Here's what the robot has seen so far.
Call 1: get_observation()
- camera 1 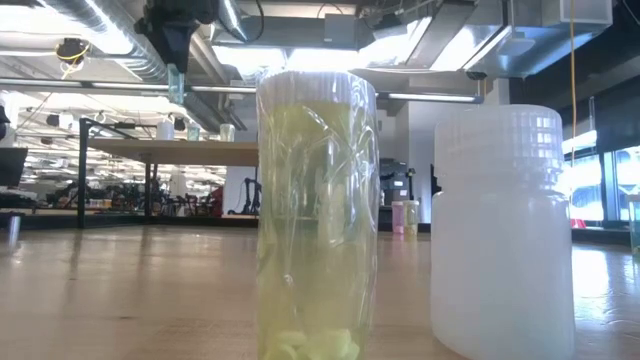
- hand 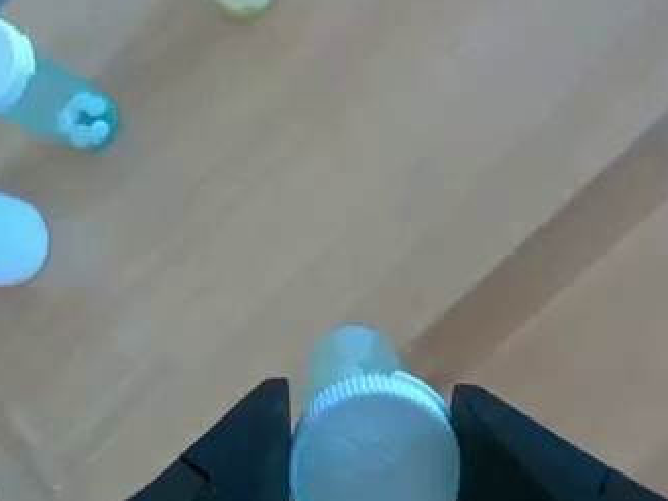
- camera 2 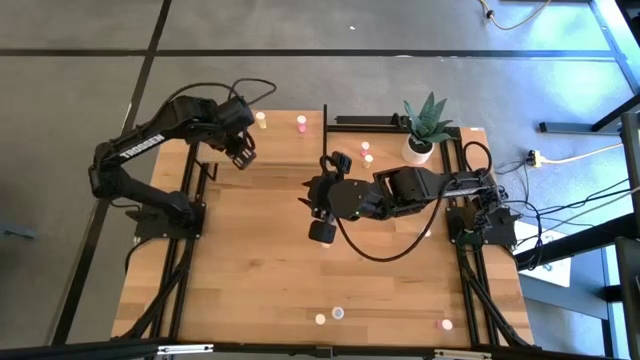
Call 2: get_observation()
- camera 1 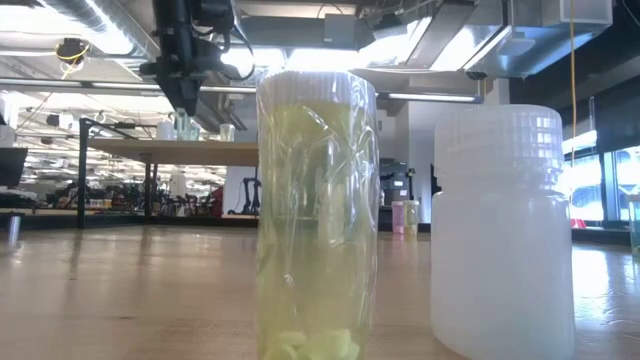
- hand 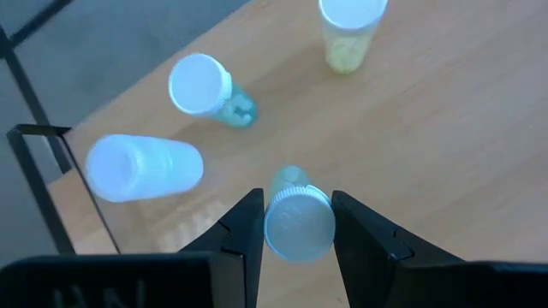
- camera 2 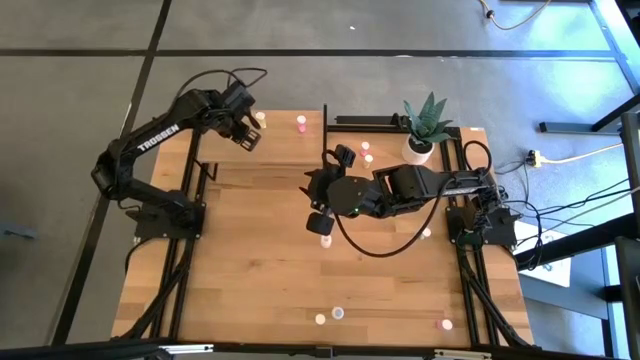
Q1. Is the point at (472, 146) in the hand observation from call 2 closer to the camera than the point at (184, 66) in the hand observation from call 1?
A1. Yes

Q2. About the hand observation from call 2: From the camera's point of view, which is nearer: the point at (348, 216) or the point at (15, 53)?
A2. point at (348, 216)

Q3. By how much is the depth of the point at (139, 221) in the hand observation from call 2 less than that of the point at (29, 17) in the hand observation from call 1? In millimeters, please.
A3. 59

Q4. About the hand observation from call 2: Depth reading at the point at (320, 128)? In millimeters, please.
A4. 169

